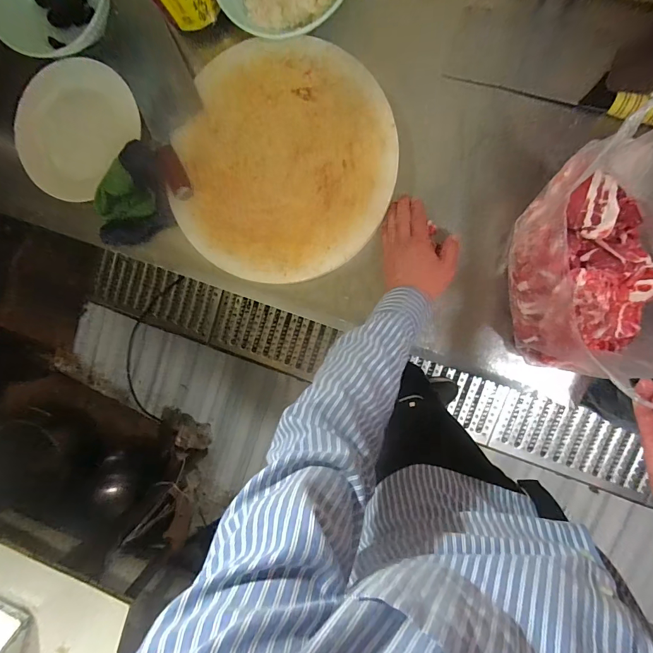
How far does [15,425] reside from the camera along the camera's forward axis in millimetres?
1368

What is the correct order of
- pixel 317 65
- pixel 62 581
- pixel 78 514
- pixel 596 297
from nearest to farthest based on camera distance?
1. pixel 596 297
2. pixel 317 65
3. pixel 62 581
4. pixel 78 514

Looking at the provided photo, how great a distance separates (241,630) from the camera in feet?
0.638

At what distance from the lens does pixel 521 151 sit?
0.561 m

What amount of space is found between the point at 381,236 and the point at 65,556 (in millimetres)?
1536

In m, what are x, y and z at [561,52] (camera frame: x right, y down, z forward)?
(0.361, -0.421, 0.561)

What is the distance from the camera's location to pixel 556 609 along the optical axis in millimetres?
284

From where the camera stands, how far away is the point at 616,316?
456 mm

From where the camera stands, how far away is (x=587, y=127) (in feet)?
1.760

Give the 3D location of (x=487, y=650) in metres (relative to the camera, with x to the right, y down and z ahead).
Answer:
(0.099, 0.200, 0.226)

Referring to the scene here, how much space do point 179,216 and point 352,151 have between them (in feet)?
1.015

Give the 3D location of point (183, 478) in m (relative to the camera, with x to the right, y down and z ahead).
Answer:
(-0.551, 0.585, 1.409)

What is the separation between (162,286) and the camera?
1492 millimetres

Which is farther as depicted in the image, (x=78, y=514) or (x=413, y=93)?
(x=78, y=514)

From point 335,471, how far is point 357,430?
6.6 centimetres

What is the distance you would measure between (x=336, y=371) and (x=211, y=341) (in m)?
1.200

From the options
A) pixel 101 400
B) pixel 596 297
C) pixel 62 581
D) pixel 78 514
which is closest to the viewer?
pixel 596 297

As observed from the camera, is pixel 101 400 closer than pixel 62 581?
No

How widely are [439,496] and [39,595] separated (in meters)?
0.928

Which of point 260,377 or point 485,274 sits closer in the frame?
point 485,274

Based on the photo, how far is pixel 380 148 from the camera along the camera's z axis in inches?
22.50

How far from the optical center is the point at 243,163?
613 millimetres

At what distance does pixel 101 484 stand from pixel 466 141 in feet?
5.579
